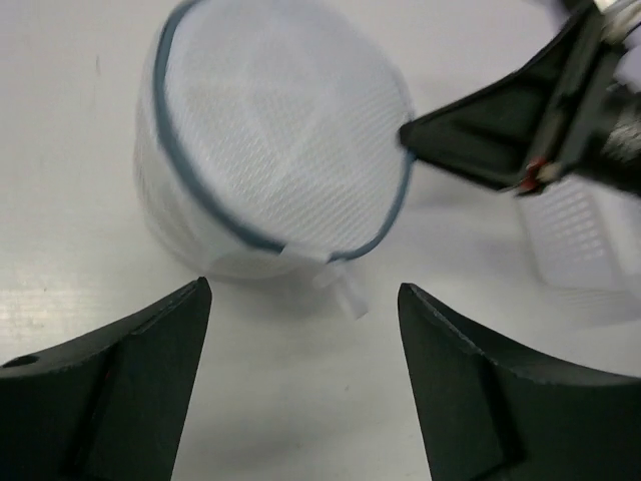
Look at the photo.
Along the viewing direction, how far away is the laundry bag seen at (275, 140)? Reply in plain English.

The estimated depth of the laundry bag seen at (275, 140) from the camera is 0.186 m.

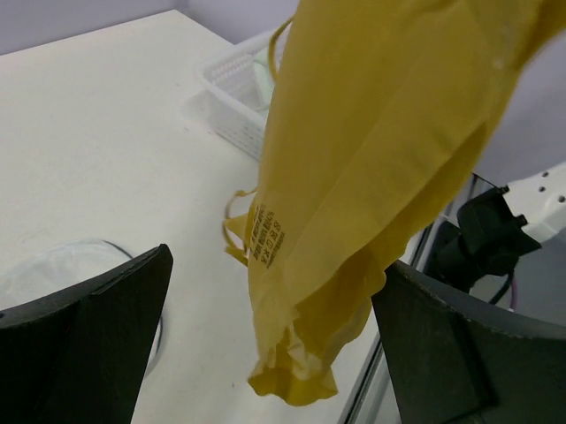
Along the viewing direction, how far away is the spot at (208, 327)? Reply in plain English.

The estimated depth of the spot at (208, 327) from the camera is 0.377 m.

